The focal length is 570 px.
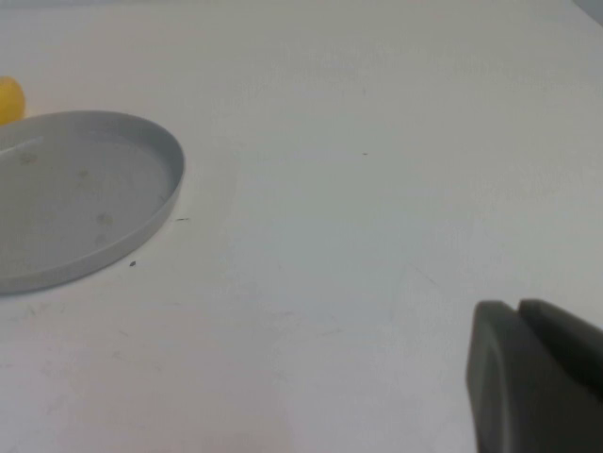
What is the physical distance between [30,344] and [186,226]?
11.3cm

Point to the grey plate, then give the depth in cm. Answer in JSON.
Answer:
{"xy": [76, 188], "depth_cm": 39.0}

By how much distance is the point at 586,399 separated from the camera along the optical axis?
7.8 centimetres

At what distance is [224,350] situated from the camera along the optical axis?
0.942ft

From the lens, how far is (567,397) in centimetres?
7.9

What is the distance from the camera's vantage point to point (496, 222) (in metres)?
0.362

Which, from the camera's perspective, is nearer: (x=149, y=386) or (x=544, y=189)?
(x=149, y=386)

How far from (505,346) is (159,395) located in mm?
207

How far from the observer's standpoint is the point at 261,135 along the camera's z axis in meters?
0.444

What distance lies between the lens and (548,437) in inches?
2.67

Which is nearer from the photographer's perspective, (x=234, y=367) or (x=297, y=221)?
(x=234, y=367)

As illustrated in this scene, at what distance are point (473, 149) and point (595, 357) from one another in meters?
0.355

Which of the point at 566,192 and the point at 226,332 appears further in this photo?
the point at 566,192

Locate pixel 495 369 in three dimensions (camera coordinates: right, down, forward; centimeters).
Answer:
(3.5, 2.3, 10.2)

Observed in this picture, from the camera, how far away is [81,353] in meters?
0.287

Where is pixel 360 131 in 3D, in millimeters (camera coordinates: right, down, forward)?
(47, -84, 447)

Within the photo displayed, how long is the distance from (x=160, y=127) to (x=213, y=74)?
5.16 inches

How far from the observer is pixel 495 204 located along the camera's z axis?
37.5 cm
